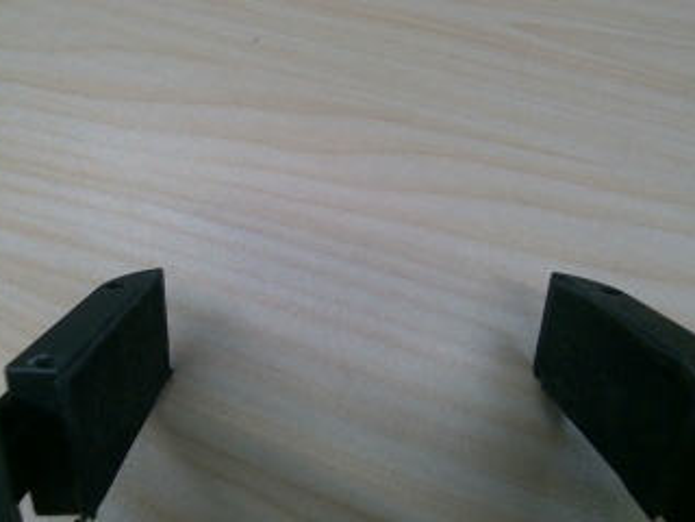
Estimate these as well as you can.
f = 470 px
From the camera's point of view, is the surface at <559, 444> more than 20 cm away? Reply YES or NO.
NO.
What's farther from the viewpoint: the surface at <583, 492> or the surface at <79, 51>?
The more distant is the surface at <79, 51>.
As seen in the photo, which lies farther from the camera: the surface at <378, 466> or the surface at <533, 162>?
The surface at <533, 162> is more distant.
Which would the camera see as farther away: the surface at <285, 235> or the surface at <557, 401>?
Farther: the surface at <285, 235>
distance from the surface at <559, 444> to the surface at <557, 401>?
Roughly 1.0 cm in a straight line.
